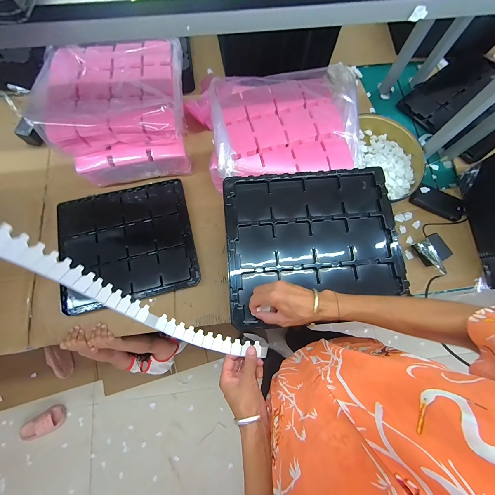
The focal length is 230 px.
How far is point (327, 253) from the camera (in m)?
0.50
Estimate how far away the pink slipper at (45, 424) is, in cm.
118.1
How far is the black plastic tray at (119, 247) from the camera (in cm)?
69.2
